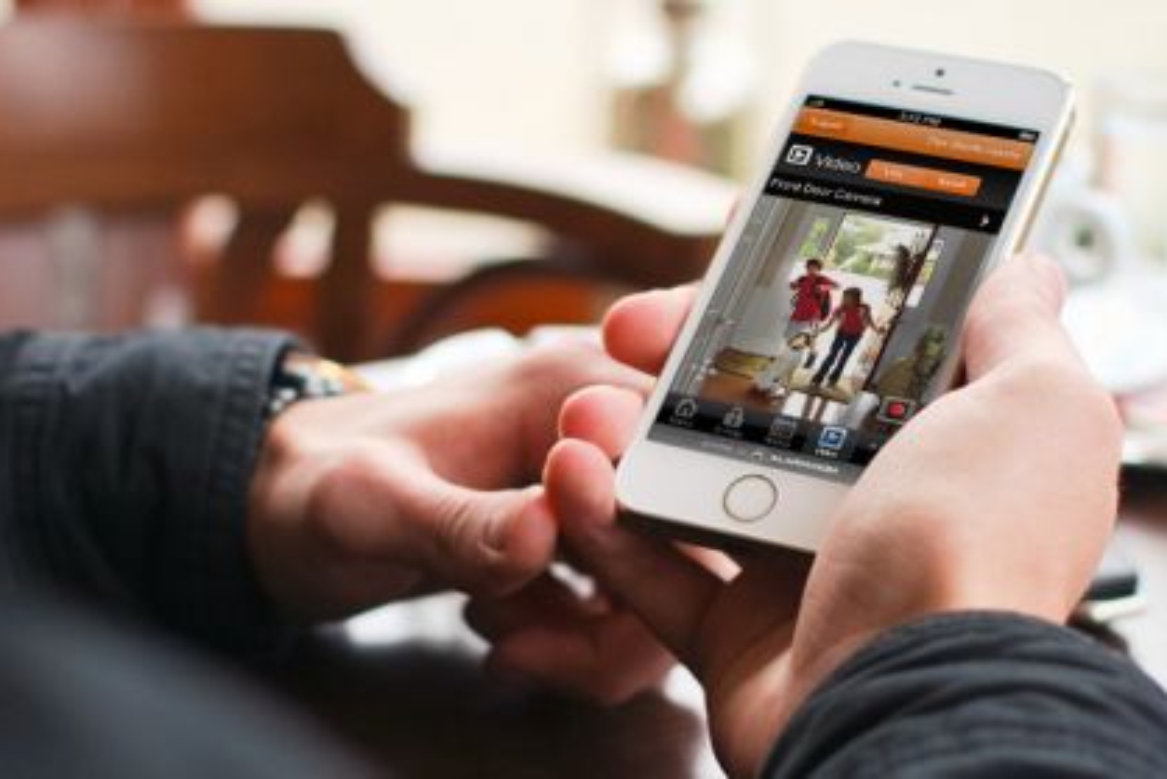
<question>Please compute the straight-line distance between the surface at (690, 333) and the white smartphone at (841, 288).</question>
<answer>4 cm</answer>
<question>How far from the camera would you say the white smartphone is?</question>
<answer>76 cm</answer>
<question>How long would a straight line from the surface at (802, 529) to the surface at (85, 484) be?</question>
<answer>20 cm</answer>
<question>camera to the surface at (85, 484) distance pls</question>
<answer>81 cm</answer>
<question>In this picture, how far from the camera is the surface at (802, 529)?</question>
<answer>71 cm</answer>
